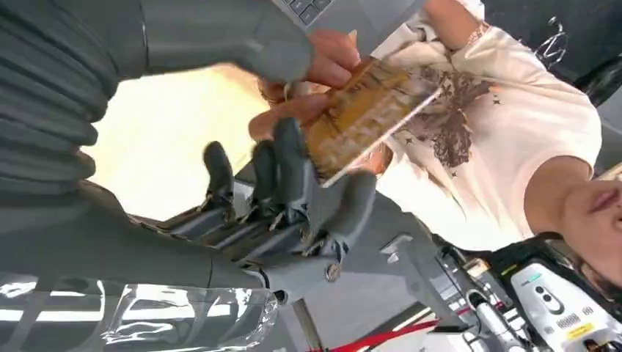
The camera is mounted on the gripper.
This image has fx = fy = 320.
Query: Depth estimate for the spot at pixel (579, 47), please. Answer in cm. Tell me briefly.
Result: It's about 211.4 centimeters away.
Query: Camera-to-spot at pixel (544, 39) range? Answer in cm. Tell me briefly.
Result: 193.6 centimeters, roughly.
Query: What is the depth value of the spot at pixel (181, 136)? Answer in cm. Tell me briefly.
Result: It's about 45.0 centimeters away.
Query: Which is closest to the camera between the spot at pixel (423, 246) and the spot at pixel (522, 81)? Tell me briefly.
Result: The spot at pixel (522, 81) is closest.
